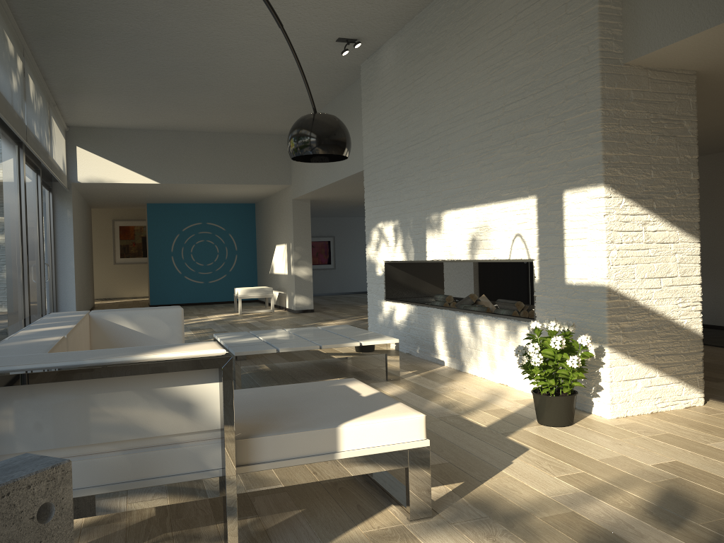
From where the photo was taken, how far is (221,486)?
1961mm

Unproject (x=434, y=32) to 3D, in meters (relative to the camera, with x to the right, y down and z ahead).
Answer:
(0.60, -1.92, 5.23)

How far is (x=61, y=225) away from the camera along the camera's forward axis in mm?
9492

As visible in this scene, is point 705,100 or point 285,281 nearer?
point 705,100

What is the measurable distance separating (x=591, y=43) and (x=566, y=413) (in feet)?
6.65

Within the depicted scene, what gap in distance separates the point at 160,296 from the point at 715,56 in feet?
38.7

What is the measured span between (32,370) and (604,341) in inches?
111

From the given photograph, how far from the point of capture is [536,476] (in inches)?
102

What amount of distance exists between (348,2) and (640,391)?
3.75 meters

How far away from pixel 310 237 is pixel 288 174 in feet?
3.75

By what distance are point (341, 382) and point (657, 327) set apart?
6.29ft

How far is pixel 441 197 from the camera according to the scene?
17.1 feet

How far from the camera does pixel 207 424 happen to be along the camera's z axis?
1946 mm

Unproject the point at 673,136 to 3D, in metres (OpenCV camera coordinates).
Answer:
(1.79, -0.73, 3.60)

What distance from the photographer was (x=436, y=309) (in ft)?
17.6

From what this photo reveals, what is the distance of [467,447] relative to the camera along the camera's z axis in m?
3.01

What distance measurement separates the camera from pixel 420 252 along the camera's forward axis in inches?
221

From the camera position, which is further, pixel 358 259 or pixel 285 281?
pixel 358 259

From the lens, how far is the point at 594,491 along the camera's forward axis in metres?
2.41

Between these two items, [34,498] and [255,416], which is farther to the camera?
[255,416]

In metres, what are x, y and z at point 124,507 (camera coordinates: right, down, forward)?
(-0.71, 0.73, 1.86)

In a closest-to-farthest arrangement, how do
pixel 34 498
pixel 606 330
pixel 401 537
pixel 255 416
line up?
pixel 34 498 → pixel 401 537 → pixel 255 416 → pixel 606 330

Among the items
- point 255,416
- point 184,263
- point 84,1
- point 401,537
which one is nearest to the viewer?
point 401,537
